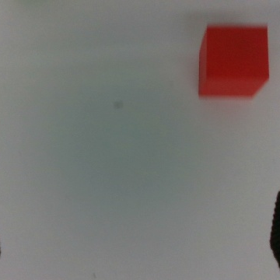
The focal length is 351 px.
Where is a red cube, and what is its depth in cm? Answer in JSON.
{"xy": [232, 60], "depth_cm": 28.1}
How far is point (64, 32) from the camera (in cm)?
36.0
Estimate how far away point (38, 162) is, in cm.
33.8
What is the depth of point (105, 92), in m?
0.344
